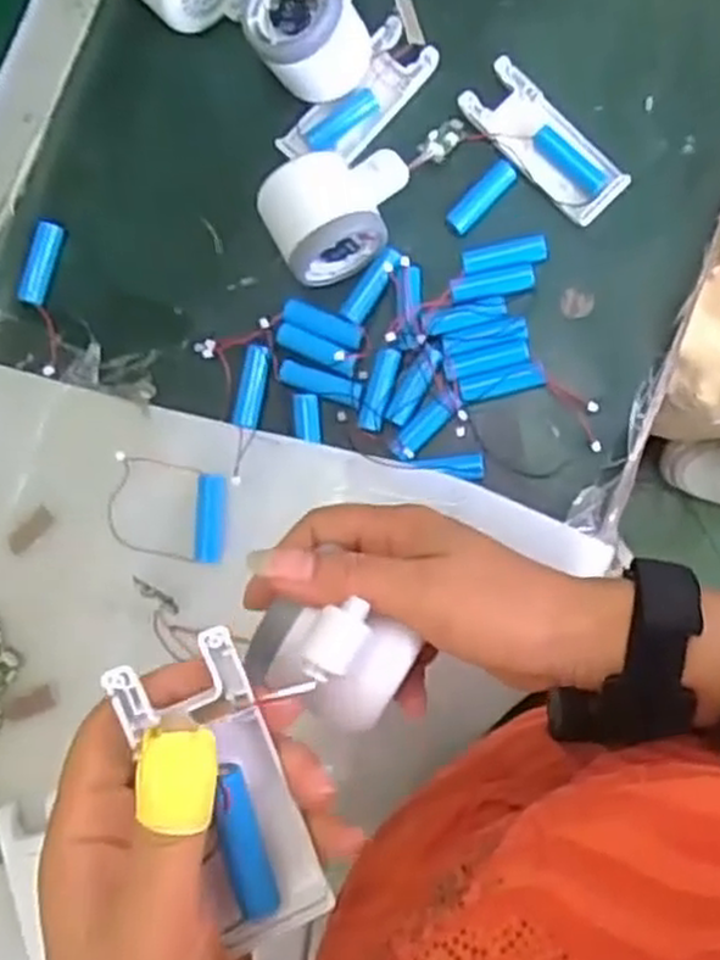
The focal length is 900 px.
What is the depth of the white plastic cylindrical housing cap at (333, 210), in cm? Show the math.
Edges: (261, 186), (406, 185)
Actual size ~ 8.4 cm
Apparent size = sqrt((406 - 261)**2 + (186 - 185)**2) = 145 px
Depth = focal length * actual size / apparent size = 900 * 8.4 / 145 = 52.1 cm
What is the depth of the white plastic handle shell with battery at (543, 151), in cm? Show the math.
Edges: (465, 90), (595, 219)
Actual size ~ 10.9 cm
Apparent size = sqrt((595 - 465)**2 + (219 - 90)**2) = 183 px
Depth = focal length * actual size / apparent size = 900 * 10.9 / 183 = 53.6 cm
